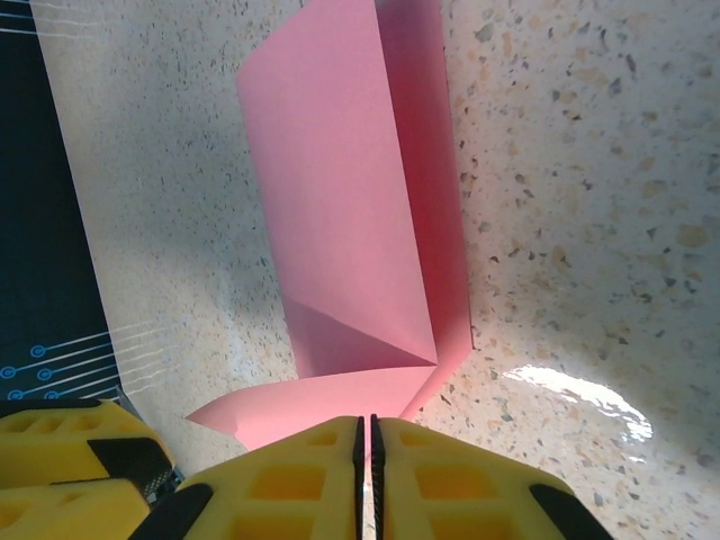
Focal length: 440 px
> How far are the point at (370, 109) and the dark printed wall panel at (34, 225) from each other? Measure in centimeters. Digits only.
66.3
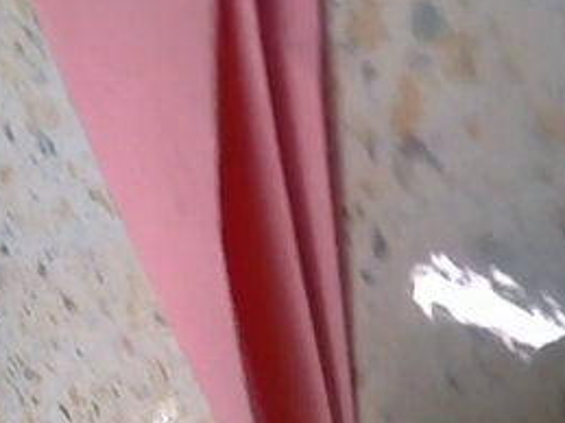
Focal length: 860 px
> How far are the point at (476, 227) and the point at (297, 406) from each other? Measure in centimeters. Digits only.
2.9
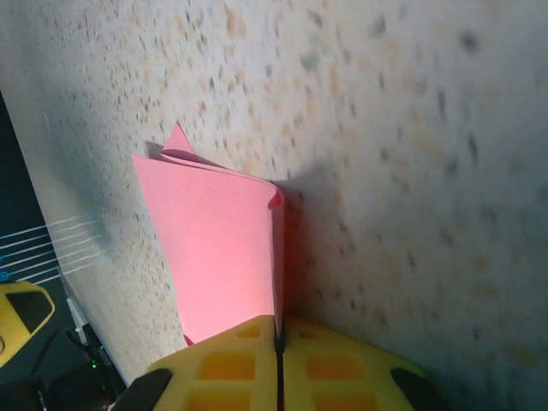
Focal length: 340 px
> How far are the sheet at (223, 248) and the point at (51, 189) from each other? Measure in centimeters. Digits only.
39.1
